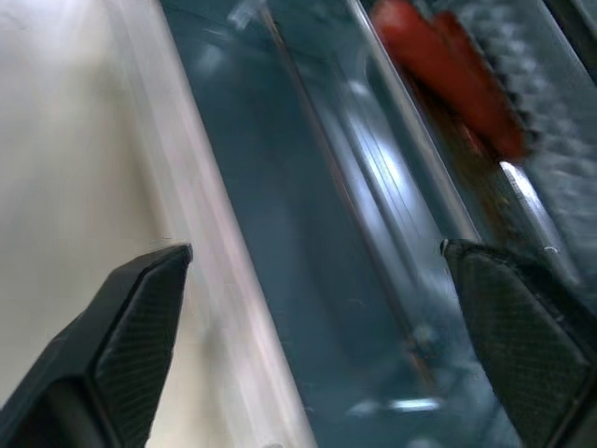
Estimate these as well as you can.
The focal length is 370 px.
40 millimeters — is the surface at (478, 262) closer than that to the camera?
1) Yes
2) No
2)
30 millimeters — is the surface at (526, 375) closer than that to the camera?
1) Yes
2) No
2)
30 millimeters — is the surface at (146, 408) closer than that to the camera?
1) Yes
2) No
2)
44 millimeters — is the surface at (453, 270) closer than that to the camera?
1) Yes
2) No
2)
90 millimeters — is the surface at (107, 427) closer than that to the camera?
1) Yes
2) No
1)
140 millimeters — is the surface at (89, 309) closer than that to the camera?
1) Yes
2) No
1)
